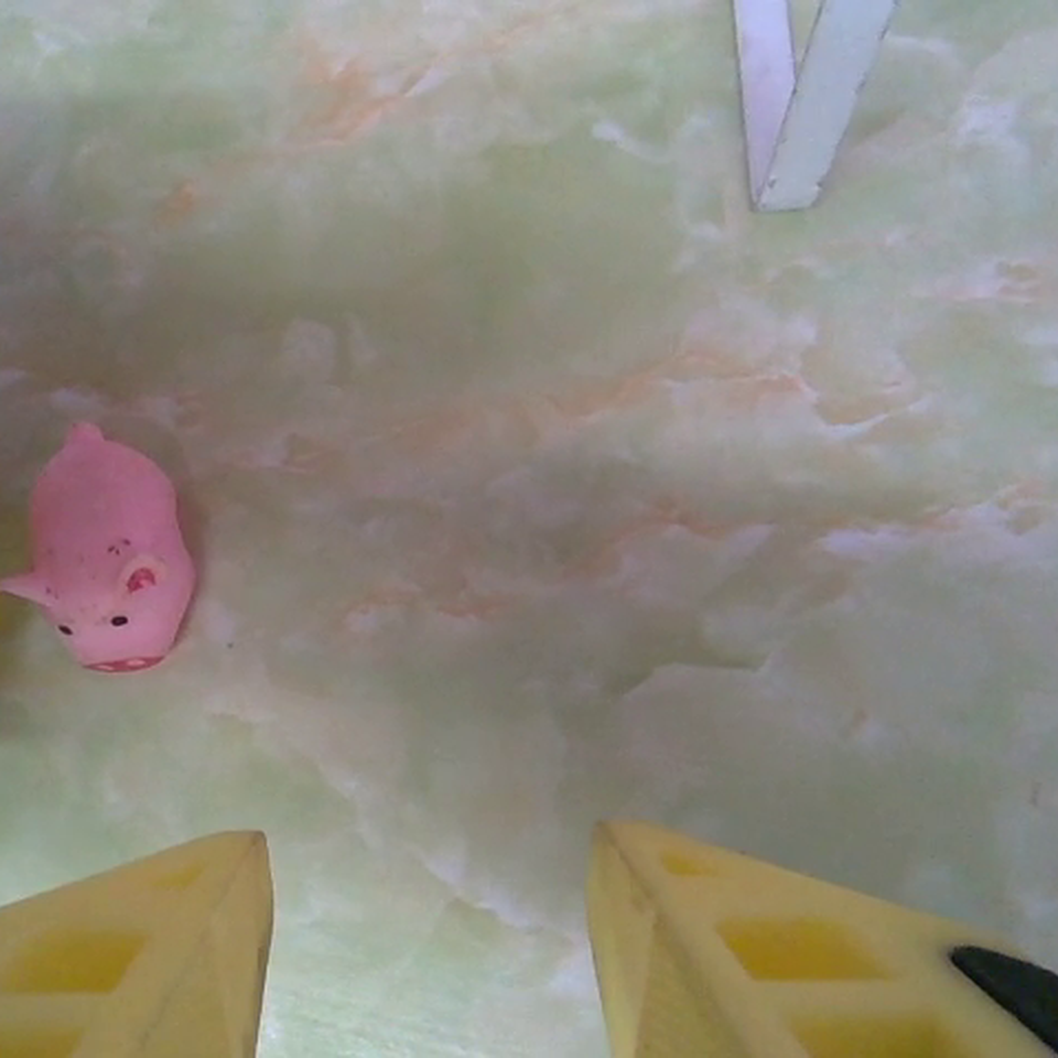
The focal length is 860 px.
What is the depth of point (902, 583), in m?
0.165
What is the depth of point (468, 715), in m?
0.172
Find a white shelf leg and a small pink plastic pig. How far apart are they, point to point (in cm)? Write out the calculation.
White shelf leg: pixel (796, 115), depth: about 15.9 cm
Small pink plastic pig: pixel (111, 578), depth: about 16.6 cm
Offset in the image plane: about 15.6 cm
Depth offset = 16.6 - 15.9 = 0.7 cm
Straight-line distance = sqrt(offset in the image plane^2 + depth offset^2) = sqrt(15.6^2 + 0.7^2) = 15.6 cm
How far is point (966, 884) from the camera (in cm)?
14.9
